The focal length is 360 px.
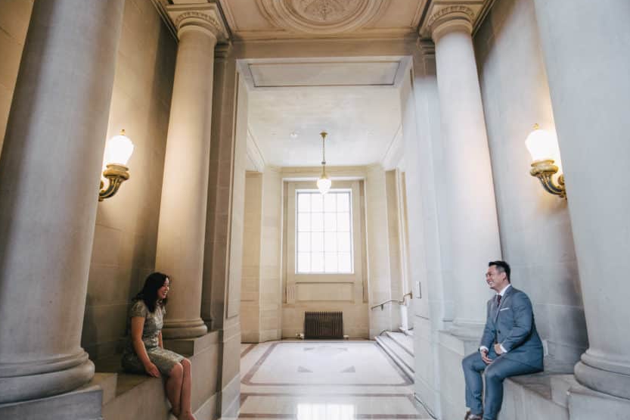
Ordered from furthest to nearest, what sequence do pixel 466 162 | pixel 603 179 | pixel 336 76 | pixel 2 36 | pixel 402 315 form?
pixel 402 315
pixel 336 76
pixel 466 162
pixel 2 36
pixel 603 179

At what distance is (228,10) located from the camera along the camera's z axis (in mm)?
4838

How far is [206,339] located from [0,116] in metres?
2.74

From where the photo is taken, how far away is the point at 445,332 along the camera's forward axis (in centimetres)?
401

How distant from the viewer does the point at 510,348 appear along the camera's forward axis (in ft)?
8.63

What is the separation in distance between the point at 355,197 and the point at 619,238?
396 inches

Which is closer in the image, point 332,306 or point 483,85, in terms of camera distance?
point 483,85

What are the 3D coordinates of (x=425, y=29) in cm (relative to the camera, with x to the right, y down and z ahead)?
(155, -252, 489)

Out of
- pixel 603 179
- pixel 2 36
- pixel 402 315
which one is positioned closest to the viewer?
pixel 603 179

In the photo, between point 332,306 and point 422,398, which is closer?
point 422,398

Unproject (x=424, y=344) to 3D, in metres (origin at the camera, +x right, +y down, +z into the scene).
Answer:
(1.42, 1.74, 4.63)

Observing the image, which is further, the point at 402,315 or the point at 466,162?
the point at 402,315

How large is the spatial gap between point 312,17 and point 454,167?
115 inches

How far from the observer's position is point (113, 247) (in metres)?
3.60

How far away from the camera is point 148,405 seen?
2.72 m

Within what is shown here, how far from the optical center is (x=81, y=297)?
2132 millimetres

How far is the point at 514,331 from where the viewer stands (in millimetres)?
2641

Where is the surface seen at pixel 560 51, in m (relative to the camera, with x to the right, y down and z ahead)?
(1.47, -0.95, 2.08)

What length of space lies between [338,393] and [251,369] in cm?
230

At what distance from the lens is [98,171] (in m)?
2.27

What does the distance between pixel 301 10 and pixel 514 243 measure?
405 centimetres

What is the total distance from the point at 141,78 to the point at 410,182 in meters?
3.77

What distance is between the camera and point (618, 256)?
1757 millimetres
